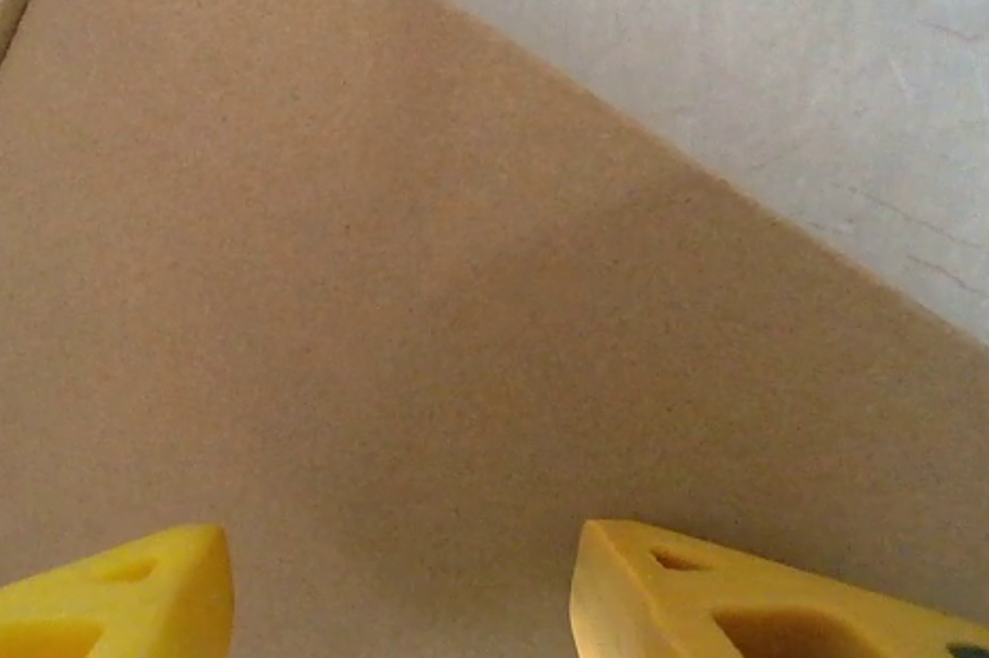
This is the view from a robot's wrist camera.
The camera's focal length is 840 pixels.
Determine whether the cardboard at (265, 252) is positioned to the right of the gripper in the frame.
no

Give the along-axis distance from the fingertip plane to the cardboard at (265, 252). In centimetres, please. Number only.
3.3

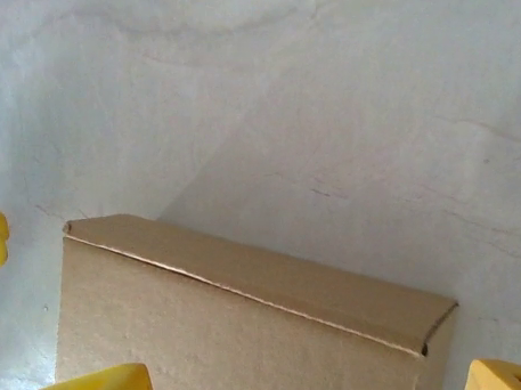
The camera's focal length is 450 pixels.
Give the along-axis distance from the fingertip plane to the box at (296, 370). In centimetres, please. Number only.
3.2

